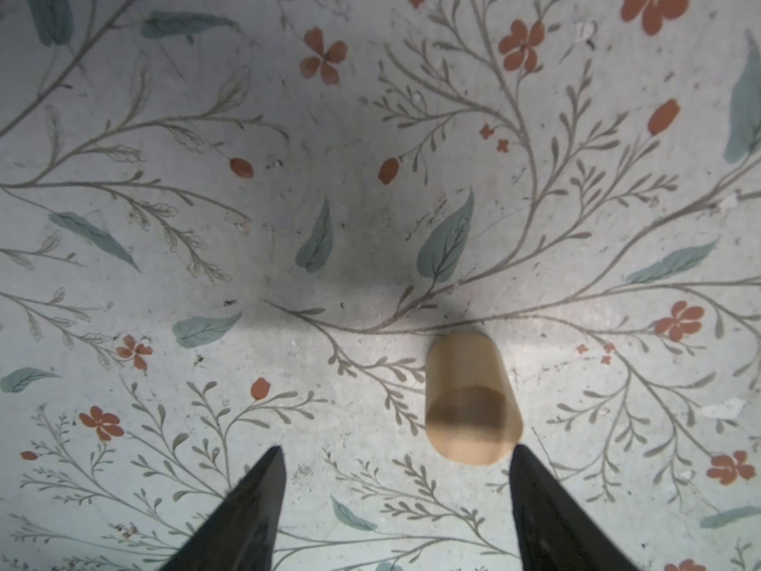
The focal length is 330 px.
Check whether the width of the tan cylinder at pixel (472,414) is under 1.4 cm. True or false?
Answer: False.
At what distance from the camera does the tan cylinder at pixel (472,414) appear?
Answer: 10.2 cm.
